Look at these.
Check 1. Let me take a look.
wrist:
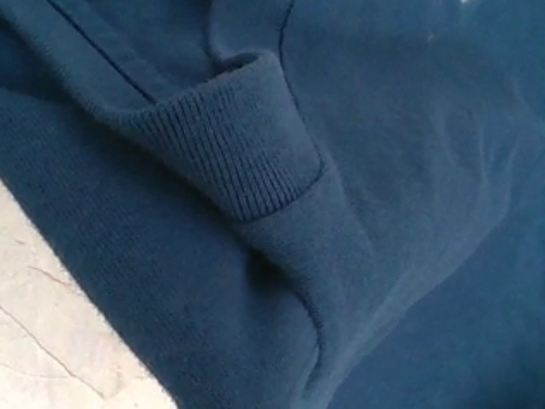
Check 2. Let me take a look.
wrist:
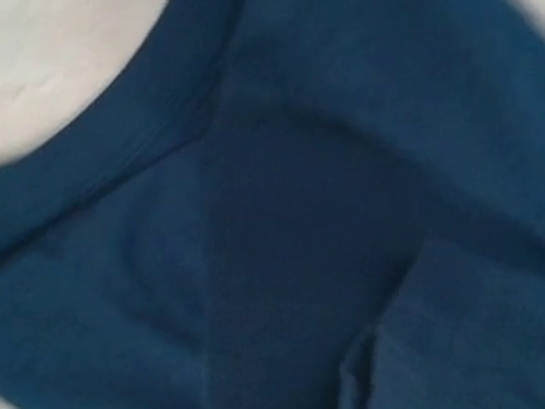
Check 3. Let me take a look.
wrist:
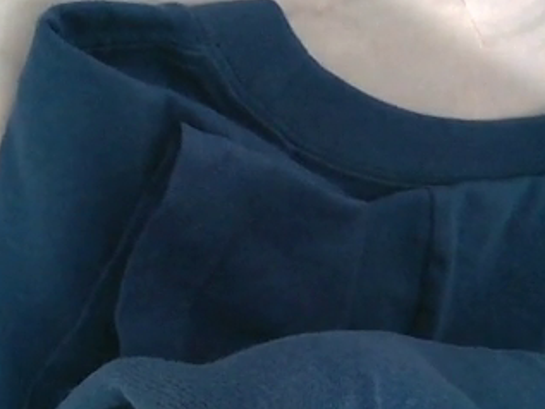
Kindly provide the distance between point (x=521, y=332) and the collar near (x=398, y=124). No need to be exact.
0.10 m
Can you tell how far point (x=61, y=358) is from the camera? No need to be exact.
0.18 m
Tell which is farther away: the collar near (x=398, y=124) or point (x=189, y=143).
the collar near (x=398, y=124)
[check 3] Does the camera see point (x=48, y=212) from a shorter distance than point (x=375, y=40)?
yes
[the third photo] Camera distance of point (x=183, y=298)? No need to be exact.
0.19 m
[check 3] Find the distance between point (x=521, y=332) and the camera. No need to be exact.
0.26 m
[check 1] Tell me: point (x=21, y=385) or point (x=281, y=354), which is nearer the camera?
point (x=281, y=354)
